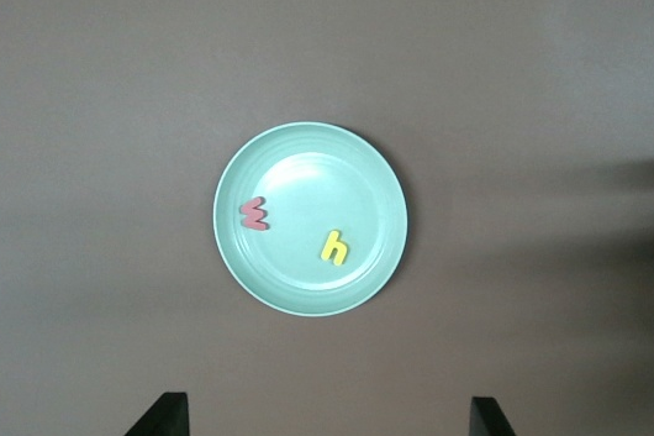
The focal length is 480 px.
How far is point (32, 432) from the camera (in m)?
0.60
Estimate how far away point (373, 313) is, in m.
0.53
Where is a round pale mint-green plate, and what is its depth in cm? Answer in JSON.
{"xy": [311, 179], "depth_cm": 49.9}
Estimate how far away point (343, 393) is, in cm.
54.8
